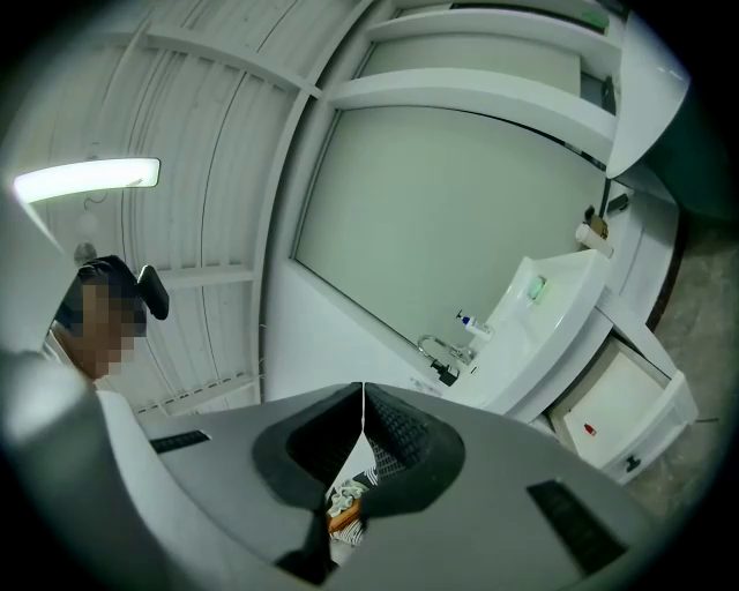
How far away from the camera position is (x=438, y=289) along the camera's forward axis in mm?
965

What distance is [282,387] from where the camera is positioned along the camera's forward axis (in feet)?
6.426

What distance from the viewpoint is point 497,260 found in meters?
0.768

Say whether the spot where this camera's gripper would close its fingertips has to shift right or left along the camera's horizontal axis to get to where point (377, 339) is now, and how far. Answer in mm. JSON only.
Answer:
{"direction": "right", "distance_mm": 58}

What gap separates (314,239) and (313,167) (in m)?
0.663

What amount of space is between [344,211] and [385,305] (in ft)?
2.531

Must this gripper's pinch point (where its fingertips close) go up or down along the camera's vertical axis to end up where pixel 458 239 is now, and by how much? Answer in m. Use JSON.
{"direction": "up", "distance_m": 0.365}

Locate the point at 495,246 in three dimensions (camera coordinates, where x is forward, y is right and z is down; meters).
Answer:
(0.760, 0.652, -0.259)

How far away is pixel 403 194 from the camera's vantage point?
3.232ft

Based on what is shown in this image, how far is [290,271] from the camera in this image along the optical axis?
1463mm

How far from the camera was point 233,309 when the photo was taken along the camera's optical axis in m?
1.664

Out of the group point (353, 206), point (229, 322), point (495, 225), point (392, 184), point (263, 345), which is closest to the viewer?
point (495, 225)

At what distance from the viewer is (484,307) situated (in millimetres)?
836

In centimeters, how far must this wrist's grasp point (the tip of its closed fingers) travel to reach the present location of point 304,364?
165.6

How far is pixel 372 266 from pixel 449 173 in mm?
748

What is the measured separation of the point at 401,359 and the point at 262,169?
74.93 inches

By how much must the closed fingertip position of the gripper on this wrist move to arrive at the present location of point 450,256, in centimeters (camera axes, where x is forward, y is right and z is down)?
(79.2, 46.1, -27.5)

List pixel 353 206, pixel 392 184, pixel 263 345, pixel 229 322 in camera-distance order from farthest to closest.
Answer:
1. pixel 263 345
2. pixel 229 322
3. pixel 353 206
4. pixel 392 184

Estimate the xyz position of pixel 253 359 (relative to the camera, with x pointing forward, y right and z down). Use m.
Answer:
(1.996, -1.522, 0.829)

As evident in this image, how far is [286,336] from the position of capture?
1648 mm

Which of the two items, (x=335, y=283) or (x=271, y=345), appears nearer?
(x=335, y=283)

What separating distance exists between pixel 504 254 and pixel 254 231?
6.536ft

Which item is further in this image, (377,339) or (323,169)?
(323,169)

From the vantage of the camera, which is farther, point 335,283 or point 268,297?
point 268,297

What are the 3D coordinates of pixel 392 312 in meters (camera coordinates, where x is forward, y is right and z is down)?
(1.154, 0.157, 0.102)

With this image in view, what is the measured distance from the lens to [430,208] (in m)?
0.914

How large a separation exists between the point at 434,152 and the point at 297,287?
55.44 inches
